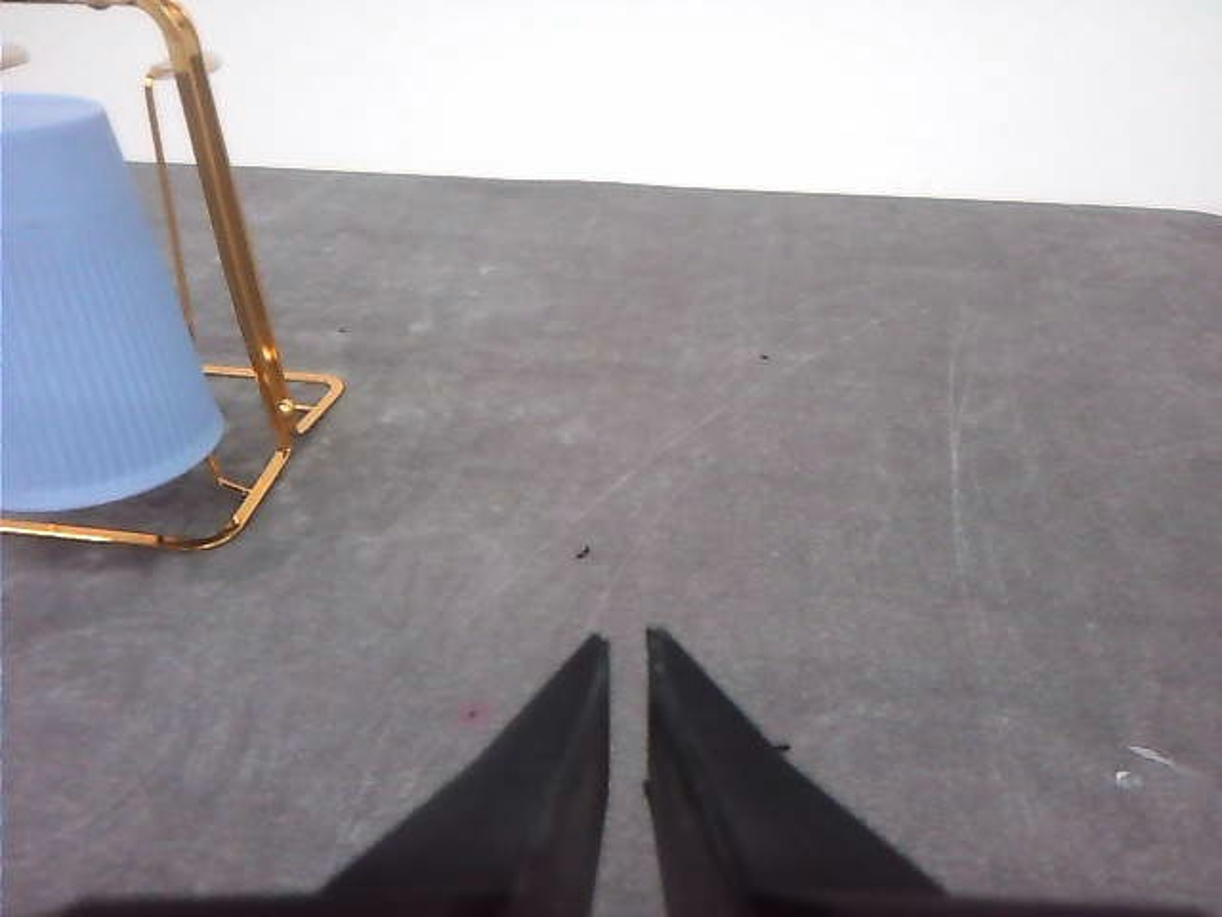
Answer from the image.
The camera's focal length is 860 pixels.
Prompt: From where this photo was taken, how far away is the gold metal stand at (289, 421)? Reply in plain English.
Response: Its depth is about 35.8 cm.

